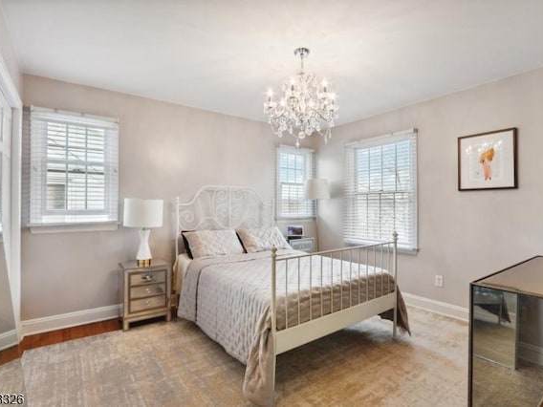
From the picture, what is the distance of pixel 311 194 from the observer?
434cm

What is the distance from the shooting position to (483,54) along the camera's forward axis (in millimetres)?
2425

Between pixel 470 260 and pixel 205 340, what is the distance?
2852mm

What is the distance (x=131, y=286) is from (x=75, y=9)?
2337mm

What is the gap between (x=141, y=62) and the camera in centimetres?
266

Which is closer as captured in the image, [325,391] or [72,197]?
[325,391]

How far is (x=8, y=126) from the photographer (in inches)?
100

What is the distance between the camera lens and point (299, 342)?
2014mm

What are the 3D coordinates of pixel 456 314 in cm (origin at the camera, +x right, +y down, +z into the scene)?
(203, 122, 316)

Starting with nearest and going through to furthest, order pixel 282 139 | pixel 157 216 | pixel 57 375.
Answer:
pixel 57 375, pixel 157 216, pixel 282 139

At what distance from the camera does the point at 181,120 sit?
3.74m

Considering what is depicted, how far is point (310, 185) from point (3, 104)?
11.1 ft

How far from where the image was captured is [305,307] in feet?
6.81

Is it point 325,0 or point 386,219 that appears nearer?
point 325,0

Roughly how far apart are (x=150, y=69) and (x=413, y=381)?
11.1ft

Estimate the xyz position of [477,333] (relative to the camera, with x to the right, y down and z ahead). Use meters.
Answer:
(0.74, 0.47, 1.04)

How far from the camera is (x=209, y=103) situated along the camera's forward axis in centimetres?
369

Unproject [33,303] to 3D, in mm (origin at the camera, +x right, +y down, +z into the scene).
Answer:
(-2308, 971, 2903)

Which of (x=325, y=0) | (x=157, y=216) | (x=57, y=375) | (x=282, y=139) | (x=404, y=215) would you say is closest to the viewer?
(x=325, y=0)

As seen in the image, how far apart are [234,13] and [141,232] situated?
7.48ft

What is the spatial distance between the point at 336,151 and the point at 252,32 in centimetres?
276

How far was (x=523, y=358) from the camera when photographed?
3.71 feet

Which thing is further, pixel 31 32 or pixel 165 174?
pixel 165 174
